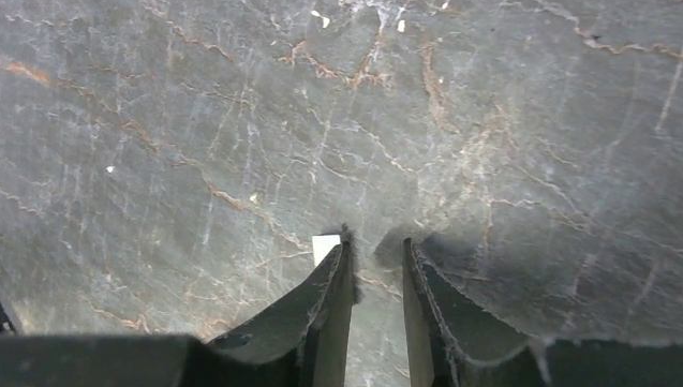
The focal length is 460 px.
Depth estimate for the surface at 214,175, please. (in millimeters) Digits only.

206

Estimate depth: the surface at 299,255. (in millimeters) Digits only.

180

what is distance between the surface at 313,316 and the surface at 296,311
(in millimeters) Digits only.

5

